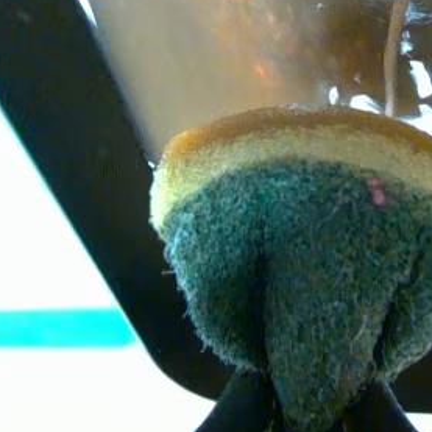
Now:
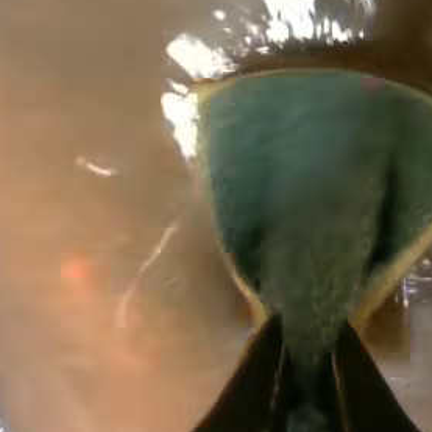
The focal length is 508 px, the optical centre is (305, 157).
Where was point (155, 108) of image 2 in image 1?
out of view
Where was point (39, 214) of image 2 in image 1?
out of view
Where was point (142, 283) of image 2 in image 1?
out of view
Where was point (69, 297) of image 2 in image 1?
[222, 11]
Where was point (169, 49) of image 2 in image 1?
out of view
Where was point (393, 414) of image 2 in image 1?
on the gripper
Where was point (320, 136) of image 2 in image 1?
out of view
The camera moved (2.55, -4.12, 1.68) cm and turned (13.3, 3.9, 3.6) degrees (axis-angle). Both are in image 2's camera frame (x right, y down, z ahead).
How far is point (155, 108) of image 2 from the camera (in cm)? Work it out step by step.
Match in image 1: out of view, so can't triangulate
Depth: about 10.8 cm
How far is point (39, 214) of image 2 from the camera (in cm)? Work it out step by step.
Match in image 1: out of view, so can't triangulate
Depth: about 12.1 cm
